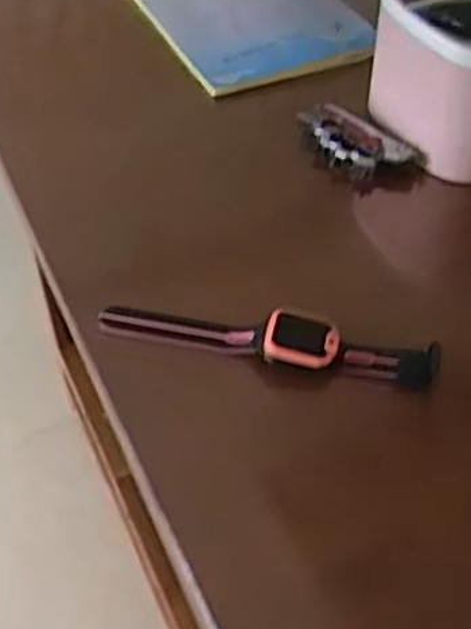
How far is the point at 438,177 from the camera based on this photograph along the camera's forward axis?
66.0 cm

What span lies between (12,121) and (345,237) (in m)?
0.40

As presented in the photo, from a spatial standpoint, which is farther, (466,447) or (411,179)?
(411,179)

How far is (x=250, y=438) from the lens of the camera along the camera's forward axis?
567mm

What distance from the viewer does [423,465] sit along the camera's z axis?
55.4cm

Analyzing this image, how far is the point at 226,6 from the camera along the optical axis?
0.84 m

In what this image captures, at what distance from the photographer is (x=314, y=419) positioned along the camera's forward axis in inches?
21.62

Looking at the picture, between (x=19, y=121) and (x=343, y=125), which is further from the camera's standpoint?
(x=19, y=121)

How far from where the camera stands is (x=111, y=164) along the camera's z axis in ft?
2.81

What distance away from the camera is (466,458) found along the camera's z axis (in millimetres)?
549

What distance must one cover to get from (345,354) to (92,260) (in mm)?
432

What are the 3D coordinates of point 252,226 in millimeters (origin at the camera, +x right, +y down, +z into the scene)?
(16, -82, 771)

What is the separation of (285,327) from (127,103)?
1.331ft

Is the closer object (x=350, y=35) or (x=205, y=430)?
(x=205, y=430)

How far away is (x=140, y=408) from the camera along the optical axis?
0.57 meters

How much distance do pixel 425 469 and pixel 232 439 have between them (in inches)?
5.21

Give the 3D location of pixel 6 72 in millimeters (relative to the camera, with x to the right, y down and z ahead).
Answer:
(-248, -262, 888)

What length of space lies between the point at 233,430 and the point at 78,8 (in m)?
0.53

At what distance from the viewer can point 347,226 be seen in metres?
0.73

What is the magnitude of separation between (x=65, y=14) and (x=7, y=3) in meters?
0.07

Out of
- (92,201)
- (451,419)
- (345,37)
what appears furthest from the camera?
(92,201)

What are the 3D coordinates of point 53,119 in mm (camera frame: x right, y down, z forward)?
(-195, -209, 878)

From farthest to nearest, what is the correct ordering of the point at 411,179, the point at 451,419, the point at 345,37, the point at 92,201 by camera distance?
the point at 92,201
the point at 345,37
the point at 411,179
the point at 451,419
